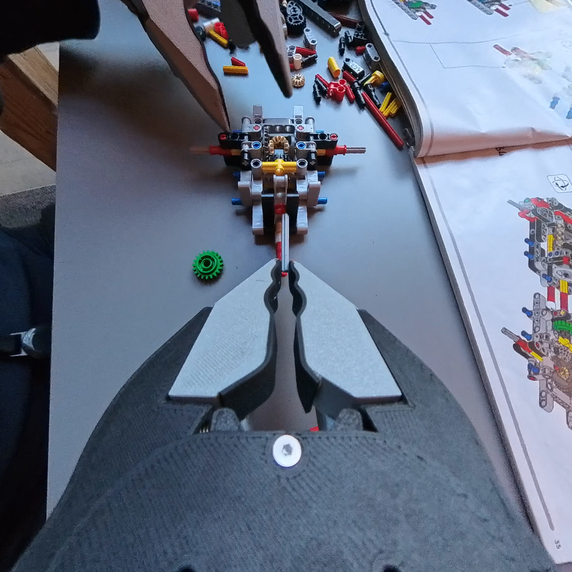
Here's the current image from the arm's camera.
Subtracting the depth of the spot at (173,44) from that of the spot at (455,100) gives 5.1 centimetres.
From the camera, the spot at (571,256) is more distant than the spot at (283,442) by 11.7 centimetres.
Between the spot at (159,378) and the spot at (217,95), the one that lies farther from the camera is the spot at (217,95).
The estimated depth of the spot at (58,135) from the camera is 21.0 centimetres.
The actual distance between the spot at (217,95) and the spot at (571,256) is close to 26.8 centimetres.
